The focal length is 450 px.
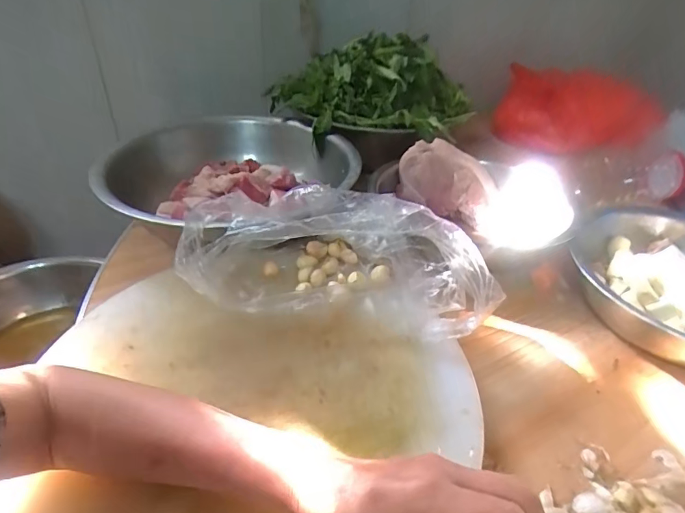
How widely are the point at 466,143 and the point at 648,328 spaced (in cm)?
61.6

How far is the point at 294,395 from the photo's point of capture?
415mm

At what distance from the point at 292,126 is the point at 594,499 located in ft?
2.06

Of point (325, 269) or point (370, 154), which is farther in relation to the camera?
point (370, 154)

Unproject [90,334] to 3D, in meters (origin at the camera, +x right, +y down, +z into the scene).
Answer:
(-0.266, 0.083, 0.471)

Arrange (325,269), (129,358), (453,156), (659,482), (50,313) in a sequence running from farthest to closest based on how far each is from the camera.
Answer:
1. (50,313)
2. (453,156)
3. (325,269)
4. (129,358)
5. (659,482)

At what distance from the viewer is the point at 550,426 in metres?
0.43

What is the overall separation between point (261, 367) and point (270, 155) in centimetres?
46.2

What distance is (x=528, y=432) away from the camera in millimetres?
422

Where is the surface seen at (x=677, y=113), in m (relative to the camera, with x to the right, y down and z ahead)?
(0.680, -0.291, 0.904)

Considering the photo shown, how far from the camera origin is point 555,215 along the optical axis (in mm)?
757

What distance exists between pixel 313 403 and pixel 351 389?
0.130ft

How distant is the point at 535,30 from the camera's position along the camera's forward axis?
893mm

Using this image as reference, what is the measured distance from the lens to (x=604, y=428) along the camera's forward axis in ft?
1.41

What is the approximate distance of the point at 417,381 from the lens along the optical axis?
1.418ft

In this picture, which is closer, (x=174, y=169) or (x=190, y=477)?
(x=190, y=477)

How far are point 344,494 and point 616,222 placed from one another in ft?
1.74

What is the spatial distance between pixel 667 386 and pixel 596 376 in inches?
2.81

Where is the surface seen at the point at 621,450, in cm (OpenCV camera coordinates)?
(26.1, 18.1, 41.6)

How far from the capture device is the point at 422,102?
0.77 metres

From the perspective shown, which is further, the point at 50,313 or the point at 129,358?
the point at 50,313

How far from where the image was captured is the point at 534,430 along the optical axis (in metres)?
0.42

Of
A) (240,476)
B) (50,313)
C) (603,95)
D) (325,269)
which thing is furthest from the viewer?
(603,95)
